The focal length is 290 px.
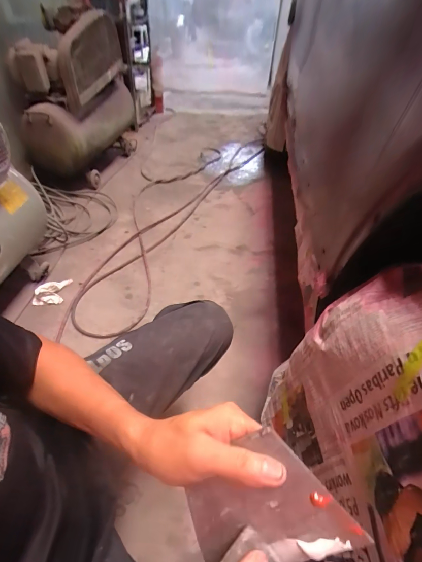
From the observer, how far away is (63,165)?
5.610 ft

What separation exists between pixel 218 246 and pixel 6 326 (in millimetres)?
1226

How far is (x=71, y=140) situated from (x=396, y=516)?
1.822m

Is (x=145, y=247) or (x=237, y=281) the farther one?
(x=145, y=247)

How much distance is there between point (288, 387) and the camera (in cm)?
56.3

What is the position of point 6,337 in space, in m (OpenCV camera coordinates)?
(-0.227, 0.064, 0.297)

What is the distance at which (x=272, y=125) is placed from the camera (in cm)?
224.1

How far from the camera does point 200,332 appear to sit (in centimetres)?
52.7

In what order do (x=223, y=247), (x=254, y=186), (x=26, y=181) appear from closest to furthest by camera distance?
1. (x=26, y=181)
2. (x=223, y=247)
3. (x=254, y=186)

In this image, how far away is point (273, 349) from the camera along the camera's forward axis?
1.063 meters

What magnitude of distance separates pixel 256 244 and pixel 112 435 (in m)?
1.339

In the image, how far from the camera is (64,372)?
1.051 ft

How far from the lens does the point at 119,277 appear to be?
129.5cm

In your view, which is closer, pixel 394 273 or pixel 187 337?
pixel 394 273

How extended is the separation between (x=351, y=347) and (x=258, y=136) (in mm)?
2469

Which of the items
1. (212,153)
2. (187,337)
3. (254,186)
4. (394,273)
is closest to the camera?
(394,273)

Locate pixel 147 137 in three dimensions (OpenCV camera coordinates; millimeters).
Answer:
(-530, -1070, 2567)

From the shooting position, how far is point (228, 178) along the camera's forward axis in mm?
2073

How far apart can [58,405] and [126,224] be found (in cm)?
139.7

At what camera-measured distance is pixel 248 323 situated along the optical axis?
45.67 inches

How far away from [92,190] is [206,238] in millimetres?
798

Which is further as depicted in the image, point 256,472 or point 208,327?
point 208,327

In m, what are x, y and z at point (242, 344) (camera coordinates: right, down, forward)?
(0.113, 0.255, 1.094)
